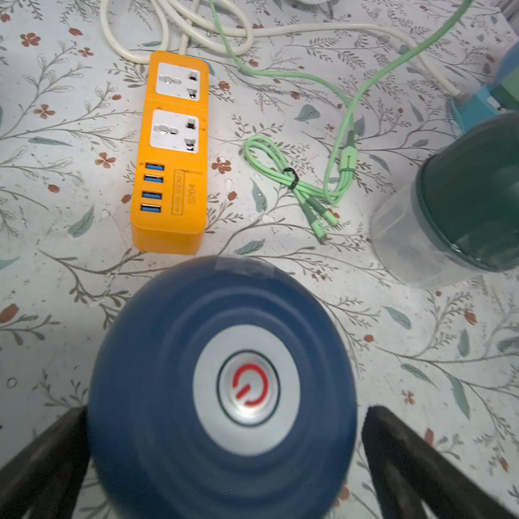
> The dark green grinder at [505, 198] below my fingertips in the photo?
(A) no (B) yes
A
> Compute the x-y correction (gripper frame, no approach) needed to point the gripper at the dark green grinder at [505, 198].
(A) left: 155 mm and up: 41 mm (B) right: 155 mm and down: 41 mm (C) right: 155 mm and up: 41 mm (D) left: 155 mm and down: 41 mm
C
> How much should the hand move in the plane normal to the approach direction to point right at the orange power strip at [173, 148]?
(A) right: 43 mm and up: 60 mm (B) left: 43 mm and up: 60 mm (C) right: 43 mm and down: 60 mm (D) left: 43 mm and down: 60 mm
B
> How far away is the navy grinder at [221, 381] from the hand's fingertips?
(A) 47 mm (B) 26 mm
B
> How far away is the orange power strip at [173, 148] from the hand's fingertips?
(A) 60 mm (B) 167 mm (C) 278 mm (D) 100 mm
B
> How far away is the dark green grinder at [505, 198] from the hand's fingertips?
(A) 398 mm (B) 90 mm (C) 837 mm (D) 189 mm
D
